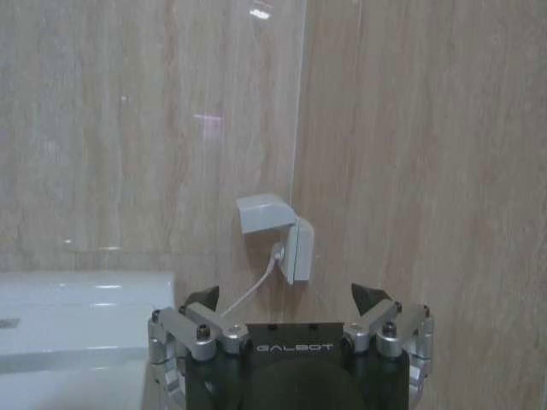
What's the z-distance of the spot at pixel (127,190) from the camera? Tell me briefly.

The depth is 535 mm.

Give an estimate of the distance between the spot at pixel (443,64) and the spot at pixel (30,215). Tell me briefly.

670 mm

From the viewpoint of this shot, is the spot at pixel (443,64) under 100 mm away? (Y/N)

N.

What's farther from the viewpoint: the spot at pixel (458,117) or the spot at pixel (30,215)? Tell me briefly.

The spot at pixel (30,215).

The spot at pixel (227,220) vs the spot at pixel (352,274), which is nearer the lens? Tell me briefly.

That would be the spot at pixel (352,274).

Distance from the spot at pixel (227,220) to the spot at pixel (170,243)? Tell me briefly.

It's about 122 mm.

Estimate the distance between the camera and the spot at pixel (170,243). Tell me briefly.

Somewhere near 552 mm.

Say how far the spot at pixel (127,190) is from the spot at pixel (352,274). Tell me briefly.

roughly 434 mm

